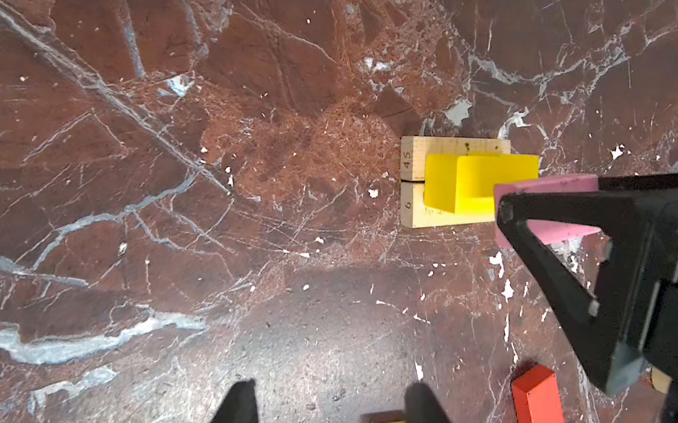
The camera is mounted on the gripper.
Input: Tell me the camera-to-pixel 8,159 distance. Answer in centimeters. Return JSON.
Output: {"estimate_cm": 20.0}
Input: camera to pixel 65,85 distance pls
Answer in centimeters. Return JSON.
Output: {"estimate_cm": 20.4}
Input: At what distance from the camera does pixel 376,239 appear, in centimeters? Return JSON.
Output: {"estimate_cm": 28.1}
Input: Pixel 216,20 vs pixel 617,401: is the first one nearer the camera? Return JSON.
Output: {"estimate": true}
